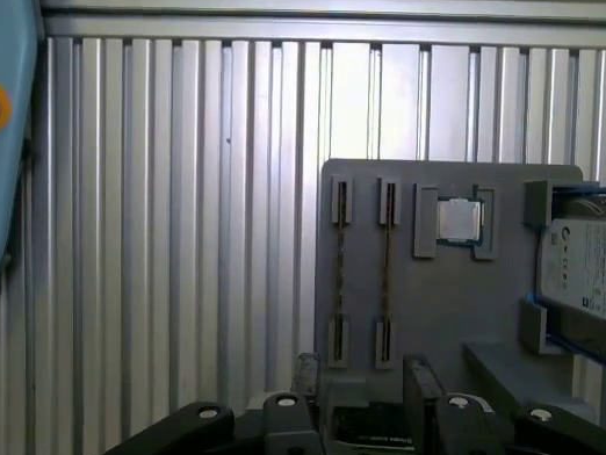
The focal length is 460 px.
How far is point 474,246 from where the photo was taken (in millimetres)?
348

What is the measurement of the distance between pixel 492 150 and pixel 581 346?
158mm

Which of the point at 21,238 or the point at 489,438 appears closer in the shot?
the point at 489,438

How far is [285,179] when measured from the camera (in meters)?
0.368

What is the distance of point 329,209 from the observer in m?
0.360

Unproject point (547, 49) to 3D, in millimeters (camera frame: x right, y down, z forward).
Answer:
(195, -142, 352)

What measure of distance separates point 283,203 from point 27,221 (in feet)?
0.688

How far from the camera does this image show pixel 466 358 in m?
0.359

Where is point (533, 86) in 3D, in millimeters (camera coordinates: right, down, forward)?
(183, -112, 352)

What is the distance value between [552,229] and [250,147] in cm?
23.8

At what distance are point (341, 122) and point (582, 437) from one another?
0.991 feet

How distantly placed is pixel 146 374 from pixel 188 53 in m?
0.262

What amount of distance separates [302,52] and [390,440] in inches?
11.49

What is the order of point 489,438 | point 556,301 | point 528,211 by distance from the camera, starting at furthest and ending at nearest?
1. point 528,211
2. point 556,301
3. point 489,438

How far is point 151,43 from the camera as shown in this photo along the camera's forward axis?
37.4cm

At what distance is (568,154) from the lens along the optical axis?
1.155 feet

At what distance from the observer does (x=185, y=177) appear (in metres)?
0.373

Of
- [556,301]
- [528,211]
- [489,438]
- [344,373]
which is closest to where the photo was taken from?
[489,438]

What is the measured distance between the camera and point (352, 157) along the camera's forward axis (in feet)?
1.193

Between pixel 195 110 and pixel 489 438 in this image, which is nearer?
pixel 489 438

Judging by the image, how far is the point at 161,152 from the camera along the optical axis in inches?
14.70

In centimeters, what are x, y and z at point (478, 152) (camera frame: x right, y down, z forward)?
(14.0, -5.9, 35.7)
